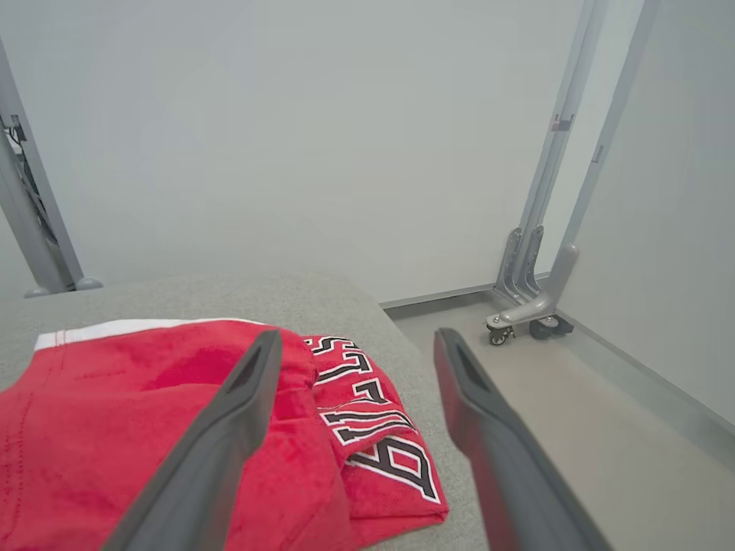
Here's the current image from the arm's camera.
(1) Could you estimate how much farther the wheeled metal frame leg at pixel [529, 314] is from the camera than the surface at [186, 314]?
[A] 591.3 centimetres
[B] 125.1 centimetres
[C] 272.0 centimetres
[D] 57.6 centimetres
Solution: D
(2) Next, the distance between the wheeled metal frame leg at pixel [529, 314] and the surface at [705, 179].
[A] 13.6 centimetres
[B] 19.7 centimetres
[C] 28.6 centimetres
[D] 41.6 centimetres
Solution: D
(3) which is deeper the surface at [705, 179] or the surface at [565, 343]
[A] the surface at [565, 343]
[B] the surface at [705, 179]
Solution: A
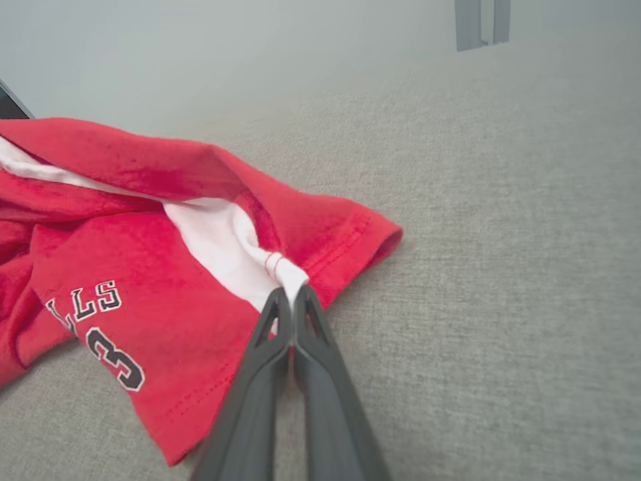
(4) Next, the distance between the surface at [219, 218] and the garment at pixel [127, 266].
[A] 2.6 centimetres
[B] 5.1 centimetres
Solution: B
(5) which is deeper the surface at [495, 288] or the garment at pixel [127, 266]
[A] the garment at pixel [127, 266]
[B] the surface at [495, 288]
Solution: A
